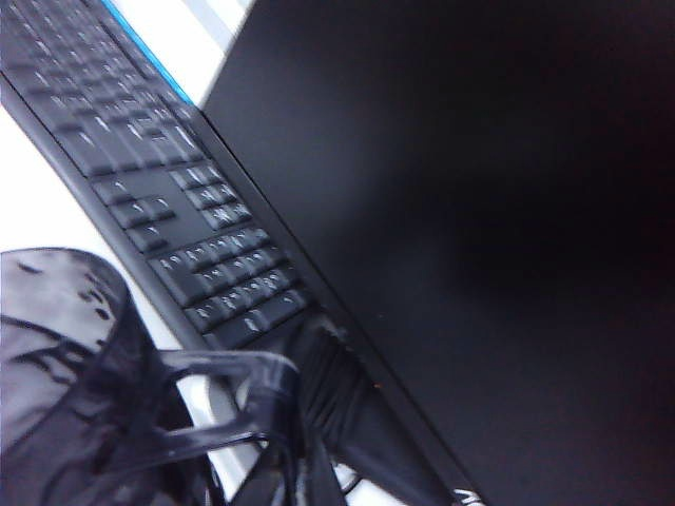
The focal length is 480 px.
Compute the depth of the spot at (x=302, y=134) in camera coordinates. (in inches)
~9.8 inches.
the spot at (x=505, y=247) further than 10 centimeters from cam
Yes.
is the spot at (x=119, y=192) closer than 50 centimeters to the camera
Yes.
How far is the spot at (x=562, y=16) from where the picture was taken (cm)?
~17.0 centimeters.
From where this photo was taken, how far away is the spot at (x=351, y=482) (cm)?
~31.0 centimeters.
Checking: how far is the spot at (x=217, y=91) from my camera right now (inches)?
~11.0 inches.
